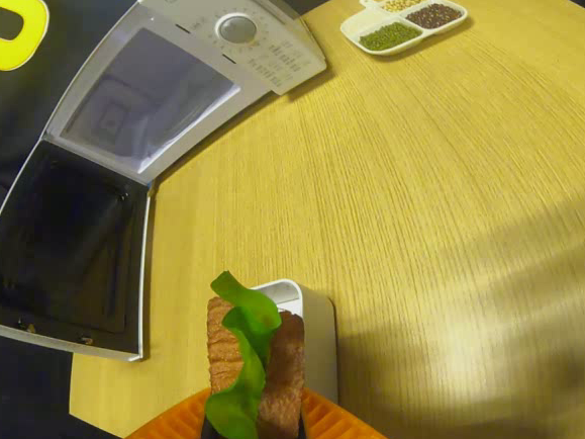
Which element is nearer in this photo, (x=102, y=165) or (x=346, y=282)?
(x=346, y=282)

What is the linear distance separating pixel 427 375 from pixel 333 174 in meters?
0.204

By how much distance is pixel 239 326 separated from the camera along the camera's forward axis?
0.356ft

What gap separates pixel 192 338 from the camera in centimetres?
31.1

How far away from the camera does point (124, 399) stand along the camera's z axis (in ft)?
1.128

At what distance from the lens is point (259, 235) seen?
12.54 inches

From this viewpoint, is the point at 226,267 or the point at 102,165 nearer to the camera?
the point at 226,267

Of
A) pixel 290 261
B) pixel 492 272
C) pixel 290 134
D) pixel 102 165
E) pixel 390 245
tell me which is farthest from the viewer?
pixel 102 165

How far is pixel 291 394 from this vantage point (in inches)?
4.00

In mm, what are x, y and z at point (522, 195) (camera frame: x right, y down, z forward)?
(156, -24, 179)

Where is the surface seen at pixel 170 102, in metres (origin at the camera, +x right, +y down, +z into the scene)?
(-0.176, -0.205, 0.435)

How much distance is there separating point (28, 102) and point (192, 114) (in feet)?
1.927

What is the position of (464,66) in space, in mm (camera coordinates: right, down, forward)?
(172, -174, 253)

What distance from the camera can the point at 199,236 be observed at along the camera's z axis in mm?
386

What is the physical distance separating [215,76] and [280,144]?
6.41 inches

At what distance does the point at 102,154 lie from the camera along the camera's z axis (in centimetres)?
47.1

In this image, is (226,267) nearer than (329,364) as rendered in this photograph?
No

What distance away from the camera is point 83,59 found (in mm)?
561

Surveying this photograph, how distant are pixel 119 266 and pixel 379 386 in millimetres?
375

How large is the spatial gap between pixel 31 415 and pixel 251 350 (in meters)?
1.164

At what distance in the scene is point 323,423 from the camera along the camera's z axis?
0.097 m

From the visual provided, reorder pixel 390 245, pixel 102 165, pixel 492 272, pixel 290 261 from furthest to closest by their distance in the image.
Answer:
pixel 102 165 → pixel 290 261 → pixel 390 245 → pixel 492 272

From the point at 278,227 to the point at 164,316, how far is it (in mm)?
201
